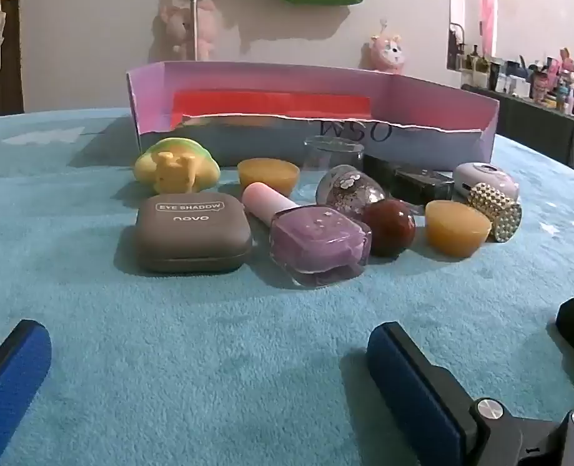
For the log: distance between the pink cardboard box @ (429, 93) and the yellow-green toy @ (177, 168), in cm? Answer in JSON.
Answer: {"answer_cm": 34.6}
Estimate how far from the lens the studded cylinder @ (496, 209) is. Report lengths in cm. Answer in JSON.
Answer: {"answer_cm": 19.9}
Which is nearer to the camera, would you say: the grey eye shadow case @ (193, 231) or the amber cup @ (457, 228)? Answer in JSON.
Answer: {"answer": "grey eye shadow case"}
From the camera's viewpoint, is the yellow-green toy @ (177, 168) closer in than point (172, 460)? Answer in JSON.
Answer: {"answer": false}
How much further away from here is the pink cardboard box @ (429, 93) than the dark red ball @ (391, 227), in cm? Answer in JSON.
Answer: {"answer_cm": 24.8}
